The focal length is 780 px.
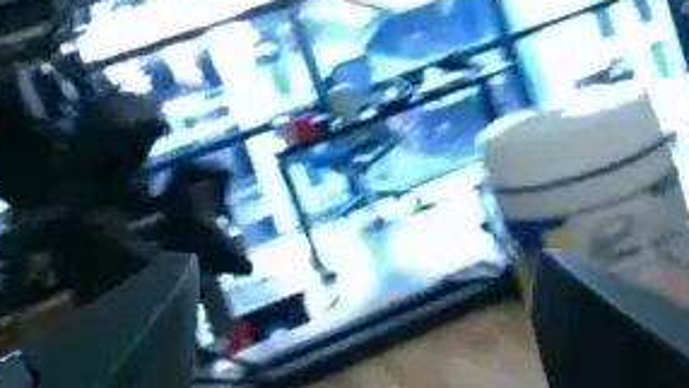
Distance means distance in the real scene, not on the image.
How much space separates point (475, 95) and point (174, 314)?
4.393 metres

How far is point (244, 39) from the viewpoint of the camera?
13.695 feet

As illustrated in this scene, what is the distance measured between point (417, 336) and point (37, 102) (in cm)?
46.8

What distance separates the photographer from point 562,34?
4483 mm

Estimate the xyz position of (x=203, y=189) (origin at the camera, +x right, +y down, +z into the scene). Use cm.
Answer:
(-9.6, -0.4, 53.3)

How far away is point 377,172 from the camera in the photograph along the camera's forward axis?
4282 millimetres

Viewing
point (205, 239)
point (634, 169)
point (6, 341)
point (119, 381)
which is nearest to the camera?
point (119, 381)

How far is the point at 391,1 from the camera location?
4.327 metres

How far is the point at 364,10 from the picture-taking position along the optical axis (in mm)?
4304

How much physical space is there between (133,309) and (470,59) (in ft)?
14.570

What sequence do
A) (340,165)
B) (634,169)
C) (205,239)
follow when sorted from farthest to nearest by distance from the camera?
(340,165) → (205,239) → (634,169)

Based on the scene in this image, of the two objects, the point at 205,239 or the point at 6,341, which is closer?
the point at 205,239

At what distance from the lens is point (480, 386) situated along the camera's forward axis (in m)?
0.662

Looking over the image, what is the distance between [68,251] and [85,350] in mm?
399

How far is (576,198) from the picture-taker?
436 millimetres

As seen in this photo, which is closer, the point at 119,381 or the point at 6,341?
the point at 119,381

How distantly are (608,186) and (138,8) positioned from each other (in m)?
3.958

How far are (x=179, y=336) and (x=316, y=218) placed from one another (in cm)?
413.6

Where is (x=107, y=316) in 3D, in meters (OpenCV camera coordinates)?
(-0.025, 0.013, 0.082)

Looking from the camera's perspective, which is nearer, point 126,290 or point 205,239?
point 126,290

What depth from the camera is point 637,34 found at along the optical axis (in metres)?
4.551

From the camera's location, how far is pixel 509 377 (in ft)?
2.160

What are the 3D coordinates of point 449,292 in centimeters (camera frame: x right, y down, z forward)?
(11.1, 10.4, 85.1)
